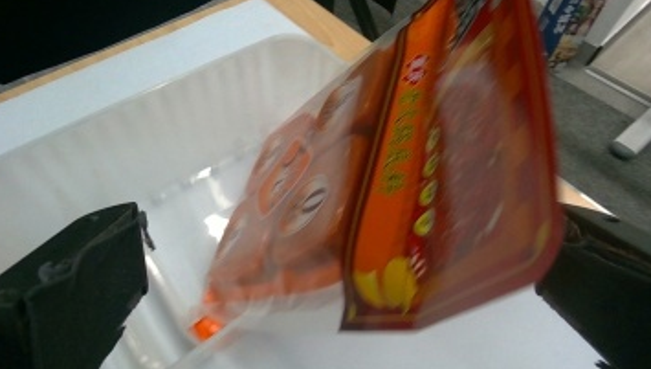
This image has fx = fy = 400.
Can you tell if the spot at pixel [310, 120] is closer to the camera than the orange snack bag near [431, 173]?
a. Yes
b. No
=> b. No
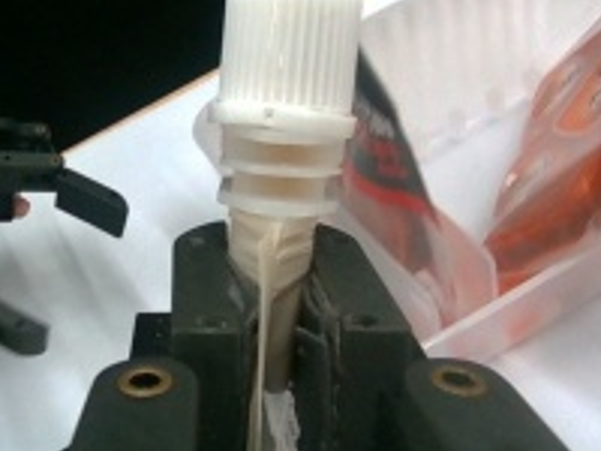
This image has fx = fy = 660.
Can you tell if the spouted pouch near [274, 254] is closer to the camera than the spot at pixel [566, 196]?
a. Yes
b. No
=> a. Yes
